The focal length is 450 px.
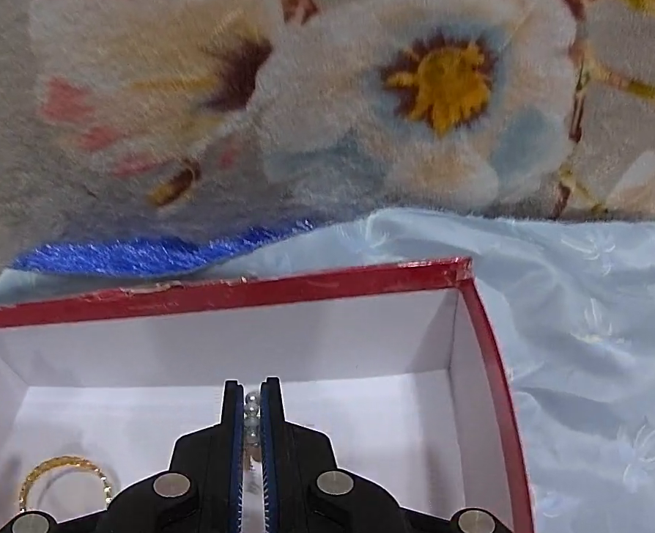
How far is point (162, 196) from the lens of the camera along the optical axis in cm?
31.5

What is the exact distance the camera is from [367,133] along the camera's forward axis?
0.280 meters

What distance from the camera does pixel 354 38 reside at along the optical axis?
23.0 centimetres

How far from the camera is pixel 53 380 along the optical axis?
284 millimetres

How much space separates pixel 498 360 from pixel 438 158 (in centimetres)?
16.3

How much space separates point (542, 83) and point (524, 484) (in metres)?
0.227

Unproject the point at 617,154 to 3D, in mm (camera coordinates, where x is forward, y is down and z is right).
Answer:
(279, -82, 217)

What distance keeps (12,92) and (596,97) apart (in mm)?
387

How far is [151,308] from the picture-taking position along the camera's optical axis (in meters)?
0.228

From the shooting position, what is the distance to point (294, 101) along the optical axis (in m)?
0.263

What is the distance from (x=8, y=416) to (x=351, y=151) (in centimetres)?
31.7

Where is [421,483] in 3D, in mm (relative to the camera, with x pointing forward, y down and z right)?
(217, 112, 53)

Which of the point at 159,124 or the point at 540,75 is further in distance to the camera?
the point at 159,124

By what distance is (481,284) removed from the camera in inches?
10.91

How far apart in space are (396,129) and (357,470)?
0.201 meters

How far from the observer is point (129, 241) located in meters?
0.351

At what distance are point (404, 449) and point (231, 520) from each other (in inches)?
7.11

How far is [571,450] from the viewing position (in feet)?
0.729

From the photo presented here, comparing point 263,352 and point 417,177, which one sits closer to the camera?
point 263,352

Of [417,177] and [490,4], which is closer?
[490,4]

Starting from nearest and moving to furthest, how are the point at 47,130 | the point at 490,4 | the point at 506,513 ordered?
the point at 506,513 → the point at 490,4 → the point at 47,130

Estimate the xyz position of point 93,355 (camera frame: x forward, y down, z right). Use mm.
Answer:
(258, 57, -148)

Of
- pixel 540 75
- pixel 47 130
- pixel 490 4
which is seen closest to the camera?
pixel 490 4
